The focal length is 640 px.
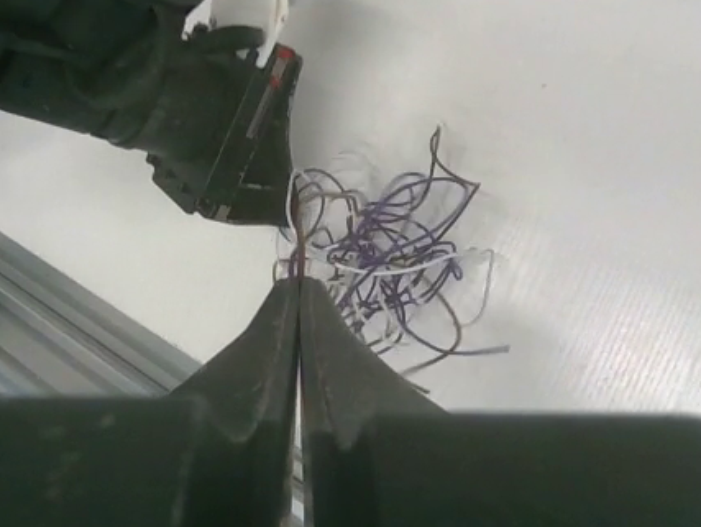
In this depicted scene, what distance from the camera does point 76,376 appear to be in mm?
482

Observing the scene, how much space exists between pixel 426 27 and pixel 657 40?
14.0cm

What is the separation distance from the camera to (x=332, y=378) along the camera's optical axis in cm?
8.9

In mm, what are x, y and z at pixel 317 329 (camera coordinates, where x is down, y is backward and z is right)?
(11, -109, -5)

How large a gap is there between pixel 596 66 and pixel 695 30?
56 mm

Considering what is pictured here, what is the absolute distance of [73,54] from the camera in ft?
0.77

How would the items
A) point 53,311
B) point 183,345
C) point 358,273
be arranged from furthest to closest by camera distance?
1. point 53,311
2. point 183,345
3. point 358,273

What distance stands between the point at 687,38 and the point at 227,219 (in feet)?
0.95

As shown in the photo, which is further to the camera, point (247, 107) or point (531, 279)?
point (531, 279)

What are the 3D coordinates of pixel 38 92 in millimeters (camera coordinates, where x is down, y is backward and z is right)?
(-70, -247, -126)

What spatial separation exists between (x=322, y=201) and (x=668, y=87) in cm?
22.1

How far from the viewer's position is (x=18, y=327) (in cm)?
50.3

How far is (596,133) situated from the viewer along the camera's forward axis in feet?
1.28

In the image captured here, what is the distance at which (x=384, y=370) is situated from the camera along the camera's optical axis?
9.3 cm

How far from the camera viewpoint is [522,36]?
40.6 cm

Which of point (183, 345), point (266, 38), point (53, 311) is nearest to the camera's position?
point (266, 38)

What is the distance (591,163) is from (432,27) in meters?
0.14

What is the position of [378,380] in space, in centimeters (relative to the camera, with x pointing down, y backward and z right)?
(1.6, -8.9, 0.4)

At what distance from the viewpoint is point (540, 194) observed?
395 millimetres

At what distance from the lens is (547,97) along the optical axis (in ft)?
1.31

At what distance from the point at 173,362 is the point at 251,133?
21.1 centimetres

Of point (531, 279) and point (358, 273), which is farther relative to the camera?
point (358, 273)

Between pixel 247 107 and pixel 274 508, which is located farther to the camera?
pixel 247 107
